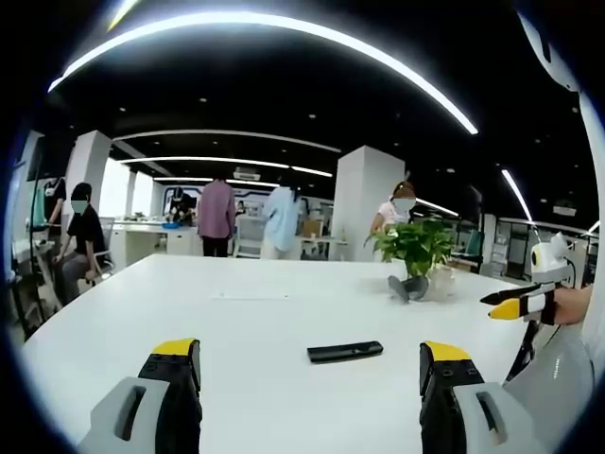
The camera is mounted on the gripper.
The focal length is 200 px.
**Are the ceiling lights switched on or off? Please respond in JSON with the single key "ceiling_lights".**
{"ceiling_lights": "on"}

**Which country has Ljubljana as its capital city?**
Ljubljana is the capital city of Slovenia.

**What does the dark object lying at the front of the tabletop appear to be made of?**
It appears to be made of plastic.

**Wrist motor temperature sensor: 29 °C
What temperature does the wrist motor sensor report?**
The wrist motor sensor reports a temperature of 29 °C.

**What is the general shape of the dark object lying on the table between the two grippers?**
It is long, slim and roughly rectangular.

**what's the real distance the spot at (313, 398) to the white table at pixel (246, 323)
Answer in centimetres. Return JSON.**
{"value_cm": 25.2}

